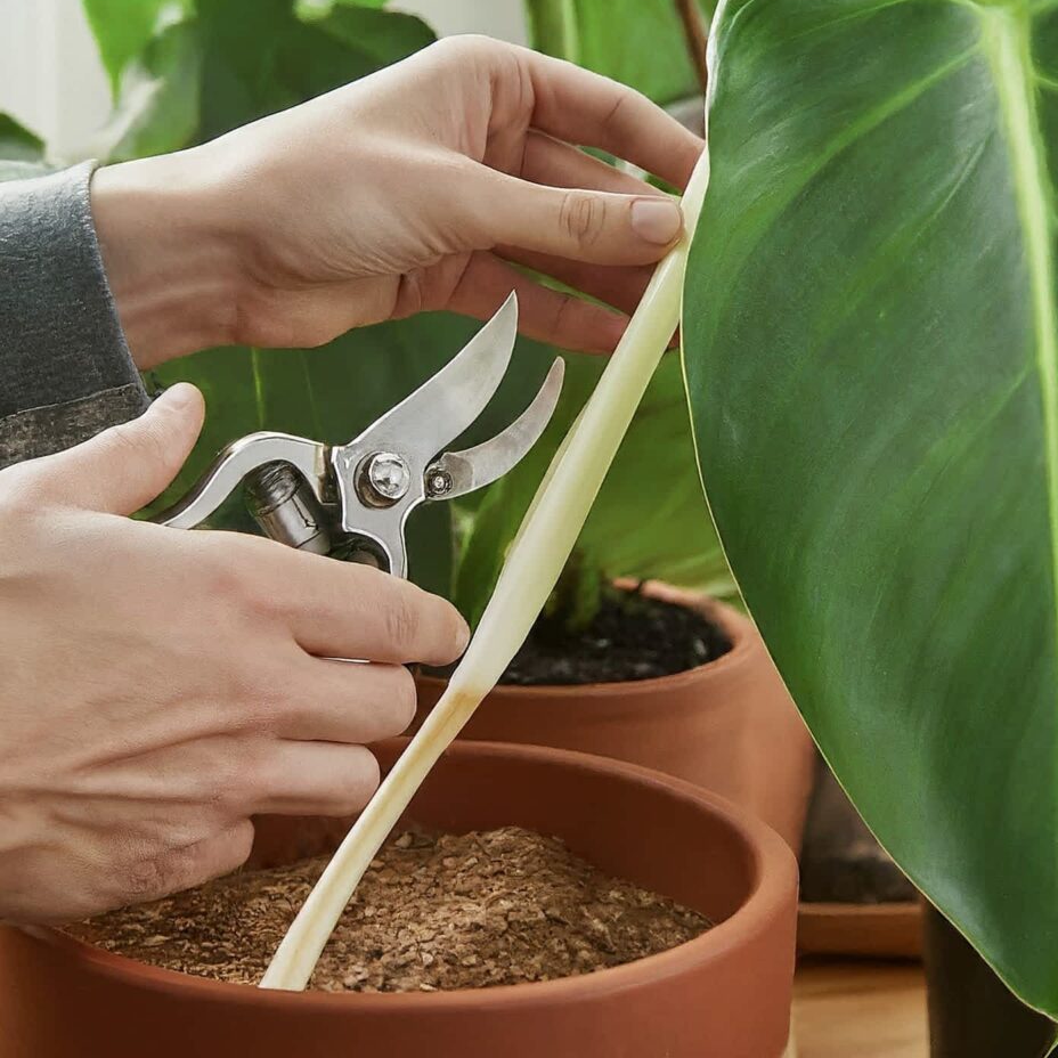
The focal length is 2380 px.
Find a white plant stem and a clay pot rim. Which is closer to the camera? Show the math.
White plant stem: pixel (505, 599), depth ≈ 64.5 cm
Clay pot rim: pixel (529, 995), depth ≈ 58.6 cm
Compare the depths: 58.6 < 64.5
Answer: clay pot rim
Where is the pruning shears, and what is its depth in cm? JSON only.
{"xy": [380, 461], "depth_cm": 67.5}
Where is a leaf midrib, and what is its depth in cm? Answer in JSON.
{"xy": [1044, 323], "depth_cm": 59.1}
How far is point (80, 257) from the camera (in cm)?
75.8
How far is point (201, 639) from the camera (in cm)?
62.1
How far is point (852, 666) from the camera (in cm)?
58.0
